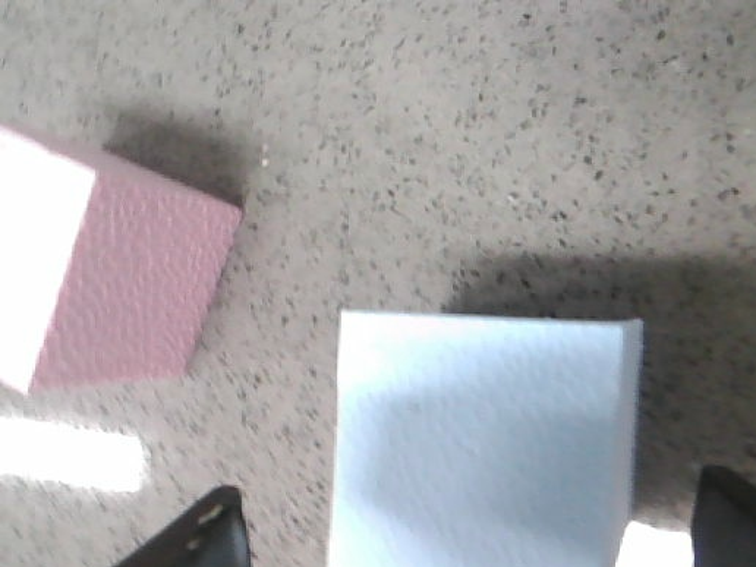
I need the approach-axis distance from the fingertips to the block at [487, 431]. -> roughly 1.2 in
